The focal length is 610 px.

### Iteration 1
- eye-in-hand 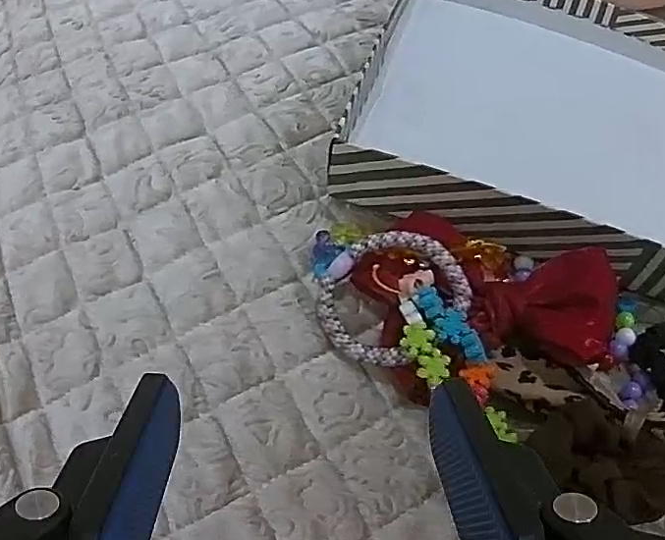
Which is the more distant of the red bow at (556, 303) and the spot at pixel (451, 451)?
The red bow at (556, 303).
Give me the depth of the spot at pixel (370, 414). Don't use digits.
Twenty-three centimetres.
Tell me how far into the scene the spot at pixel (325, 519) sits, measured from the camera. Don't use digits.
Twenty centimetres.
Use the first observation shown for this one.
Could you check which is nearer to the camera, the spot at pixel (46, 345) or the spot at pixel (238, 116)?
The spot at pixel (46, 345).

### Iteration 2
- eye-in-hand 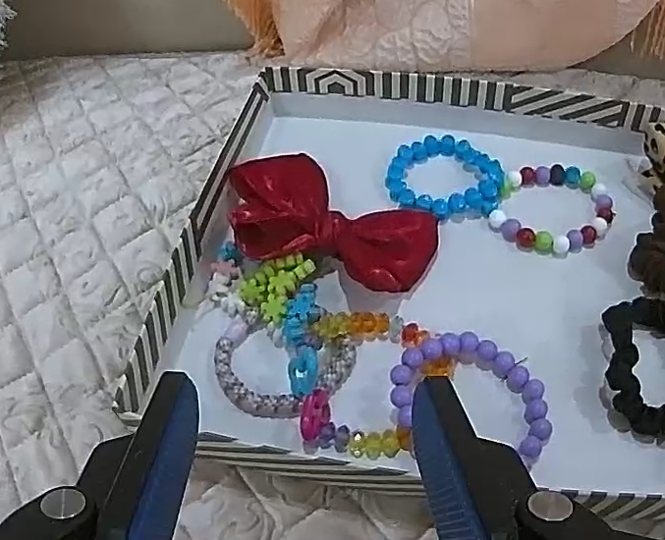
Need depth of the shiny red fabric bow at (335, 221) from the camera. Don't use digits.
Twenty-nine centimetres.
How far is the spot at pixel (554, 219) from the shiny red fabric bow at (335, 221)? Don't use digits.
Twelve centimetres.
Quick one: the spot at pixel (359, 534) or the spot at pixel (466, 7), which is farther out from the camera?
The spot at pixel (466, 7).
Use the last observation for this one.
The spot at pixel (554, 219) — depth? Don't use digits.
Thirty-one centimetres.
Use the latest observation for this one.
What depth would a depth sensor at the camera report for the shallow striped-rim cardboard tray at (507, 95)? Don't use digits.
Thirty-three centimetres.
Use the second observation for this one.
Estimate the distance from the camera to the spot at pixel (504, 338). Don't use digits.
Twenty-six centimetres.
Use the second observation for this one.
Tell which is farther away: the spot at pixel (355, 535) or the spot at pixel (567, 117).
The spot at pixel (567, 117).
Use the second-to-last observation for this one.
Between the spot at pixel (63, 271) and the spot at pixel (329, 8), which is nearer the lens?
The spot at pixel (63, 271).
